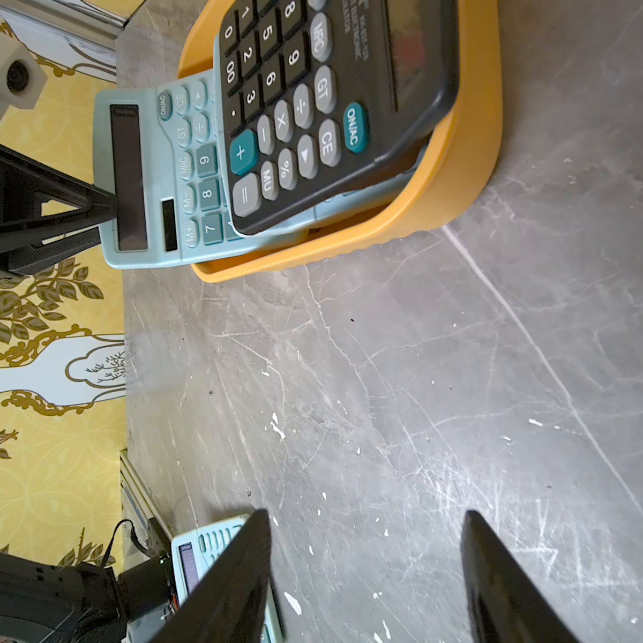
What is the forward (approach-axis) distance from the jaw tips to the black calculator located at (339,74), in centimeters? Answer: 11.8 centimeters
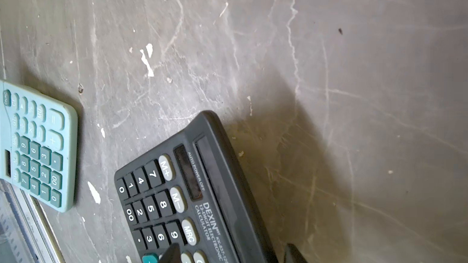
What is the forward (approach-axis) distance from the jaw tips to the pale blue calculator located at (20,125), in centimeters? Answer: 15.0 centimeters
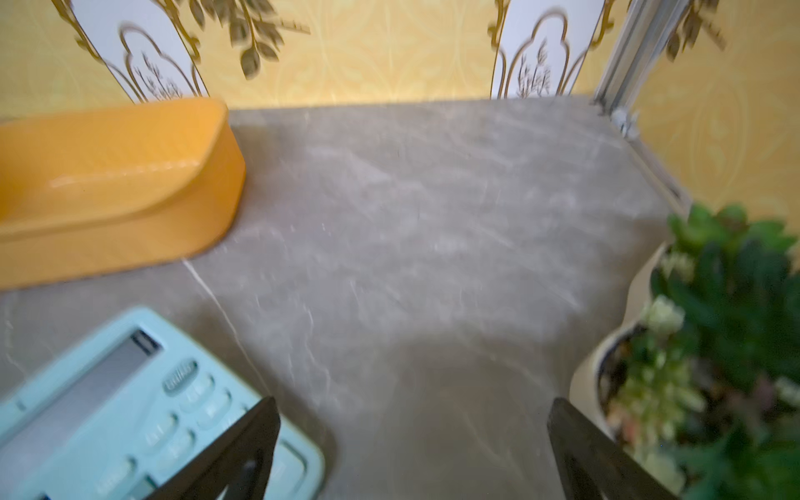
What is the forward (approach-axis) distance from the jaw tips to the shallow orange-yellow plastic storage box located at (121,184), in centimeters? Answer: 23.4 centimeters
